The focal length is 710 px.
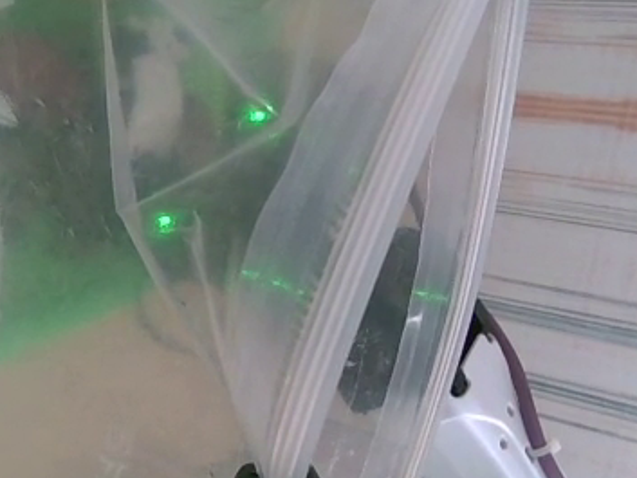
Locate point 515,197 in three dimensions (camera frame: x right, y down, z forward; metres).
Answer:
(0.216, -0.046, 0.799)

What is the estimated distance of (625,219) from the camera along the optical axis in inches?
29.81

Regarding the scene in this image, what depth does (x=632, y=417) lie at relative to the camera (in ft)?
2.44

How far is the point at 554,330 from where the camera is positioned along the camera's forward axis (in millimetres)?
776

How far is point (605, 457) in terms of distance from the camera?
751 mm

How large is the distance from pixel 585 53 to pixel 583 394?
1.196ft

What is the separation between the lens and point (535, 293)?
2.576ft

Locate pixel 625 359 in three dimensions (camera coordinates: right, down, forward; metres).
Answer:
(0.316, 0.126, 0.750)

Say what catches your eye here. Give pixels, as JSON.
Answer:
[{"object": "zipper", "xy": [388, 177]}]

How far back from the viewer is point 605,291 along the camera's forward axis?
29.94 inches

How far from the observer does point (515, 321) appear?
0.79 m

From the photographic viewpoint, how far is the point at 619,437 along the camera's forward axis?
2.452ft
